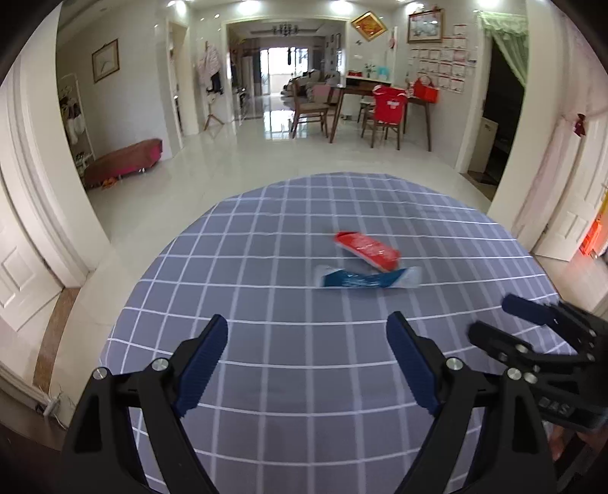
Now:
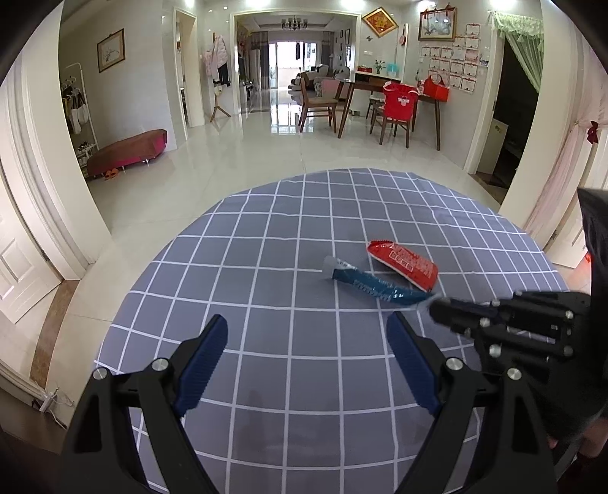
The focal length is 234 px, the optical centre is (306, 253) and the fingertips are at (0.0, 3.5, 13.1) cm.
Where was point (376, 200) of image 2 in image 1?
[350, 200]
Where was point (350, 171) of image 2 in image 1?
[329, 176]
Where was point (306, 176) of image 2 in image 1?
[289, 182]
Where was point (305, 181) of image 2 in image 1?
[287, 186]
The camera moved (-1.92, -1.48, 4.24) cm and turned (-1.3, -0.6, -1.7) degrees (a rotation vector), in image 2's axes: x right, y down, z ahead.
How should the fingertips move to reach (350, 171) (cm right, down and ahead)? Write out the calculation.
Same point in image 1: (329, 176)
Lens distortion: too large to triangulate
Depth ≈ 32.8 cm
Right of the camera ≈ 6.6 cm
Down from the camera ≈ -12.0 cm
Offset = (right, down, depth) - fingertips = (6.6, -12.0, 32.8) - (0.0, 3.5, 13.1) = (6.6, -15.5, 19.7) cm
Between the fingers? no
